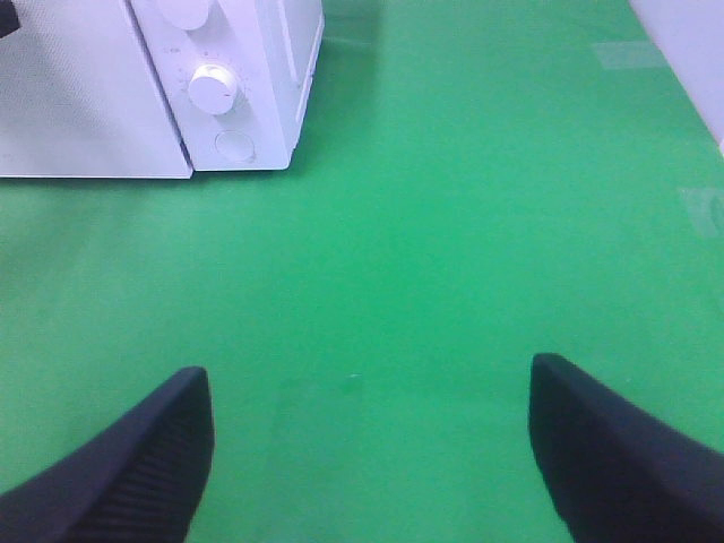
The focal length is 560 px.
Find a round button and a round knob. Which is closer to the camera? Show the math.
Round button: at (234, 146), depth ≈ 51.0 cm
Round knob: at (212, 87), depth ≈ 45.0 cm
Comparison: 45.0 < 51.0
Closer: round knob
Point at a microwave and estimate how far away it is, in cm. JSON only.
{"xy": [172, 89], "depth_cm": 47.0}
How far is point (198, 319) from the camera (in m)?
0.439
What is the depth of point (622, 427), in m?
0.088
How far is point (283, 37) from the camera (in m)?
0.494
